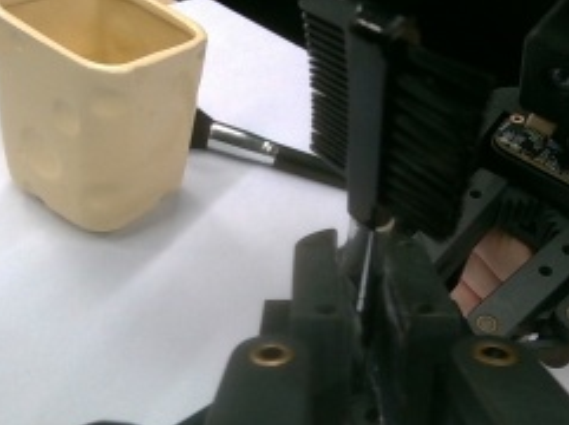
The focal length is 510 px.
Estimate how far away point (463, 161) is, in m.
0.08
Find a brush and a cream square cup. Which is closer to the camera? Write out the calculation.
Brush: at (218, 138), depth ≈ 36.9 cm
Cream square cup: at (69, 60), depth ≈ 21.7 cm
Depths: 21.7 < 36.9
Closer to the camera: cream square cup
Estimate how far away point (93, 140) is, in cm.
24.1
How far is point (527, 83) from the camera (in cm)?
14.0
